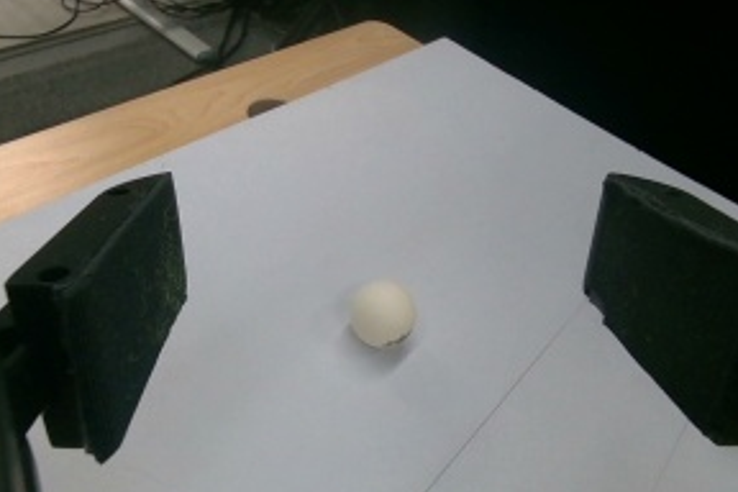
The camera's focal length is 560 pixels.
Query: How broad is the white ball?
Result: 3.8 centimetres
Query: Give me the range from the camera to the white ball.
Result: 32.0 centimetres
